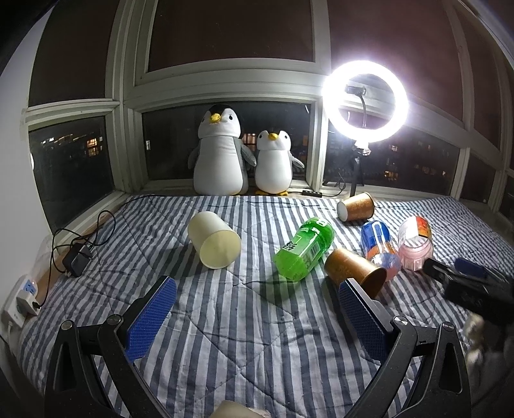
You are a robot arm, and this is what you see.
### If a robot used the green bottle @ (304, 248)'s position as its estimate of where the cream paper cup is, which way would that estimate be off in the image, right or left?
right

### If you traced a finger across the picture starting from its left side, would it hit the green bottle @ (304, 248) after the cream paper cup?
yes

